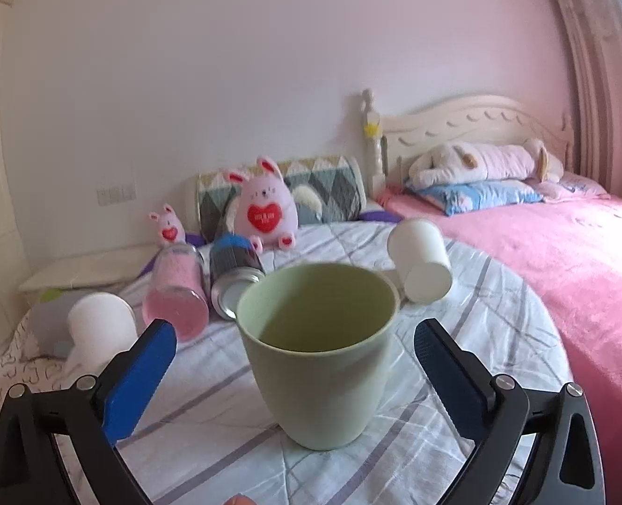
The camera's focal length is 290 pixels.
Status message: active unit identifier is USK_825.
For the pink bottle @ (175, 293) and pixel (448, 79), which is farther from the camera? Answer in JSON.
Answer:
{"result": "pixel (448, 79)"}
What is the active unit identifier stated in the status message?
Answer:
The active unit identifier is USK_825.
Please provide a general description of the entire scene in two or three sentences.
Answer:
The photograph shows a bedroom in which a surface covered with a pale striped cloth holds a light green cup-shaped container, white cups, other cylindrical containers and pink rabbit-like toys. Two dark gripper fingers extend into view from the lower left and lower right. In the background, a bed with a cream headboard and pink bedding stands against a plain wall.
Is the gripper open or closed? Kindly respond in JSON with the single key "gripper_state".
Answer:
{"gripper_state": "open"}
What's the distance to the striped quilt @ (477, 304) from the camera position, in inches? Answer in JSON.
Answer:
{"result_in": 10.5}
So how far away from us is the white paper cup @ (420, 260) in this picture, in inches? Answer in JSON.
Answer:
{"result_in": 10.8}
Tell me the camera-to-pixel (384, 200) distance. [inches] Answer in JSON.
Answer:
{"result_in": 50.5}
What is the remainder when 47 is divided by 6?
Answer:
The remainder when 47 is divided by 6 is 5.
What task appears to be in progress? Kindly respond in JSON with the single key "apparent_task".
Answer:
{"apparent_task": "The gripper appears to be positioned to grasp the light green cup-shaped container."}
